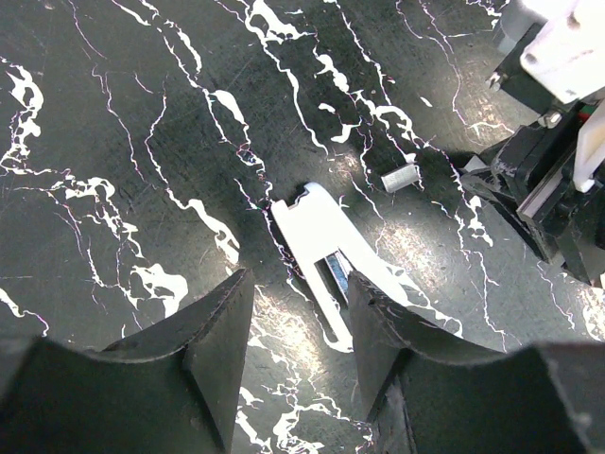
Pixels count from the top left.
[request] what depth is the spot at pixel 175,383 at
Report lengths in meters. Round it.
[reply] Approx. 0.06 meters.
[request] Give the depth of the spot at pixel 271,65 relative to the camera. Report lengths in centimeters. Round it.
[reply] Approx. 24 centimeters.
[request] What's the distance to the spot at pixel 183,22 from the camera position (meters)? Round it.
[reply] Approx. 0.23 meters.
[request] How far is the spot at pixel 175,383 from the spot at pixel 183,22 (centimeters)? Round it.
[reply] Approx. 24 centimeters.
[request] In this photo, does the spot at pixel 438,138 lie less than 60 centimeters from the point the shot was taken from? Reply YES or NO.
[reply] YES.
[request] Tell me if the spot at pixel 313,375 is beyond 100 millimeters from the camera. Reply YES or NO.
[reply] YES.
